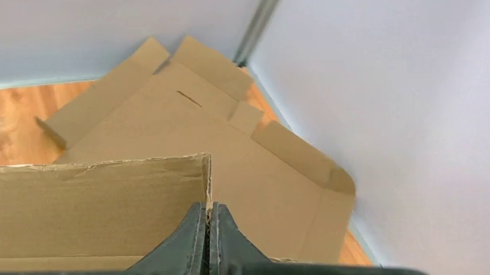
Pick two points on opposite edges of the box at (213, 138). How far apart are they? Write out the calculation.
Actual size ≈ 54.0 cm
Opposite edges: (92, 85), (353, 201)
Apparent size = √((353 - 92)² + (201 - 85)²) = 286 px
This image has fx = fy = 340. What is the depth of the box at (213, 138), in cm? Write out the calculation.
Depth = focal length × actual size / apparent size = 340 × 54.0 / 286 = 64.2 cm
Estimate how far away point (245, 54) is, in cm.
84.4
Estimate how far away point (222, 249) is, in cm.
9.2
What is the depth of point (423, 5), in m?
0.50
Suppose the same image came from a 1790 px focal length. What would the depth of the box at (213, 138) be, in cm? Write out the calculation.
Depth = focal length × actual size / apparent size = 1790 × 54.0 / 286 = 338.0 cm
